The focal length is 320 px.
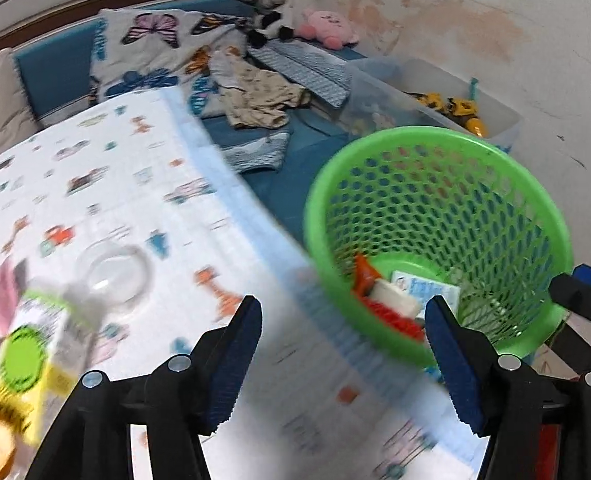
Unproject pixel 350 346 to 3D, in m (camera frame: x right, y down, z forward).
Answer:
(0.037, 0.075, 0.212)

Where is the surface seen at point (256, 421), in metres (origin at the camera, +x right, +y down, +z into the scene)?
(-0.028, 0.114, 0.176)

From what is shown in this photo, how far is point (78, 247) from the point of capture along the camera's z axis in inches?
9.68

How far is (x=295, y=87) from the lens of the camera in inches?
38.35

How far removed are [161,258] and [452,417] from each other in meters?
0.25

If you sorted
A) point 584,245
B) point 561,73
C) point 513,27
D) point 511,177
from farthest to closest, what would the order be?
point 584,245 > point 513,27 > point 561,73 > point 511,177

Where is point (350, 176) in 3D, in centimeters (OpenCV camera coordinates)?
(5.7, -6.6, 32.3)

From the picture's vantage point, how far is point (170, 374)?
0.07m

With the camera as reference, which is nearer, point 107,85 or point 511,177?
point 511,177

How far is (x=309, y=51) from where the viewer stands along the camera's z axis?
952 mm

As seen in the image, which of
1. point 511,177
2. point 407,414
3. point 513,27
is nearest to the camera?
point 407,414

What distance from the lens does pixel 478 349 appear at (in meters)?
0.08

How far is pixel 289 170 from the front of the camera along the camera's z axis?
798mm

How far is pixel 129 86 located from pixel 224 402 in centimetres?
109.1

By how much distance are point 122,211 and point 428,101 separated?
27.31 inches

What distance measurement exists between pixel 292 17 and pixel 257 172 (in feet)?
2.19

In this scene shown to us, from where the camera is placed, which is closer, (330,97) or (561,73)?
(561,73)

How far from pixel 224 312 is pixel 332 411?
0.336 feet

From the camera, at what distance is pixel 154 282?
235 mm

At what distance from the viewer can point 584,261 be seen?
0.65m

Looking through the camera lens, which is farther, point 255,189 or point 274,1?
point 274,1

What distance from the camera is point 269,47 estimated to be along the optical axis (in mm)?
1055

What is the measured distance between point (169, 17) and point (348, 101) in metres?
0.71
